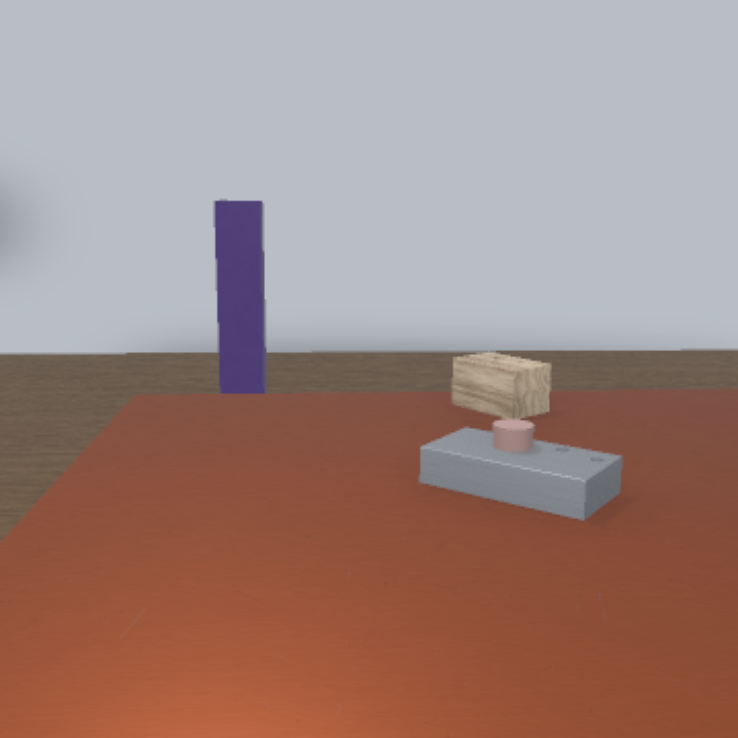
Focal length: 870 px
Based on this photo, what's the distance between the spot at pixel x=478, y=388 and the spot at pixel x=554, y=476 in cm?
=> 24
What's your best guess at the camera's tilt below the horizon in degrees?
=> 12
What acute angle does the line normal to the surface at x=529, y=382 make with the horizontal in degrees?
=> 0
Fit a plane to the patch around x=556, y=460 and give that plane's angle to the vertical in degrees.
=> 90
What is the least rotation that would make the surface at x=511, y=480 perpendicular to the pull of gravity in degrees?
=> 90
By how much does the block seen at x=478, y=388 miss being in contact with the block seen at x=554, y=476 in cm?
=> 12
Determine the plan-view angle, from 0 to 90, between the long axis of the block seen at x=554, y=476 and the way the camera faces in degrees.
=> 54
